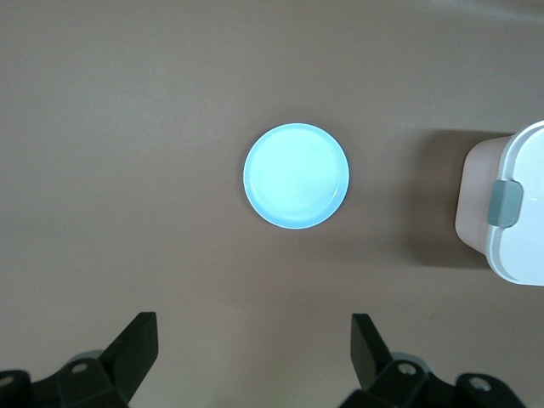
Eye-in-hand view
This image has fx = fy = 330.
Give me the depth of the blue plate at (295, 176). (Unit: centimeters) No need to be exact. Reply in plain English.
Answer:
Relative to the camera, the blue plate at (295, 176) sits at a depth of 59 cm.
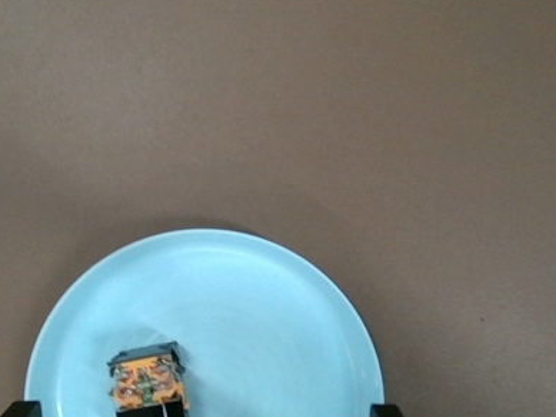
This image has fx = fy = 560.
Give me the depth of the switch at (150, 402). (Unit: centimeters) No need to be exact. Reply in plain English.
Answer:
Relative to the camera, the switch at (150, 402) sits at a depth of 27 cm.
